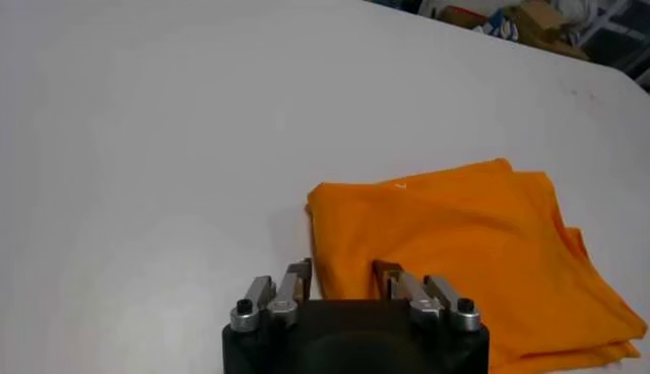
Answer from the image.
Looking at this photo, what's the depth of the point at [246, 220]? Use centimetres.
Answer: Depth: 24.6 centimetres.
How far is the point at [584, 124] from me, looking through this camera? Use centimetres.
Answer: About 56.9 centimetres.
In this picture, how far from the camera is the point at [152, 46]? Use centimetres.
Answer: The depth is 32.3 centimetres.
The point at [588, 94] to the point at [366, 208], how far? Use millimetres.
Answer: Roughly 668 millimetres.
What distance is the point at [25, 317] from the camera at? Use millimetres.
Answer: Depth: 171 millimetres.
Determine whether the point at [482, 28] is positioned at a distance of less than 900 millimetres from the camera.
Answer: No
